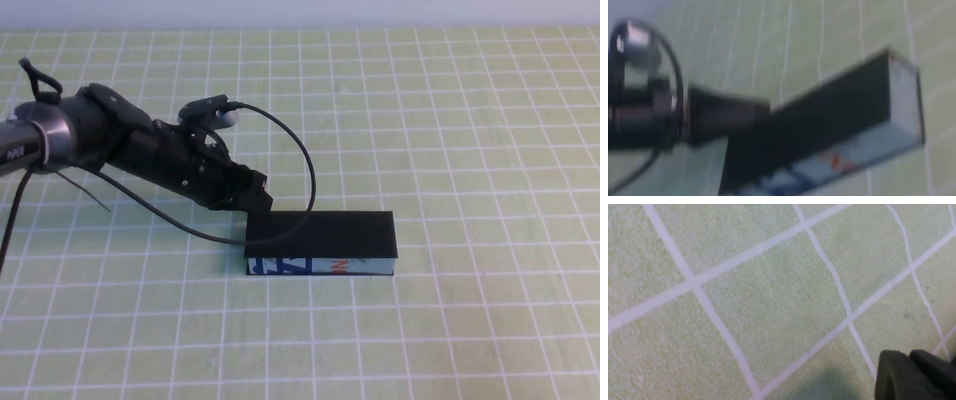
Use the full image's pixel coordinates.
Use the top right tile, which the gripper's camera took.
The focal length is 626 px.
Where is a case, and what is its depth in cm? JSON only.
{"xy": [828, 123], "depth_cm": 44.8}
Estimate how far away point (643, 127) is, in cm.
49.7
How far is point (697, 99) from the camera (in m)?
0.51
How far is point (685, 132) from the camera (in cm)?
50.6
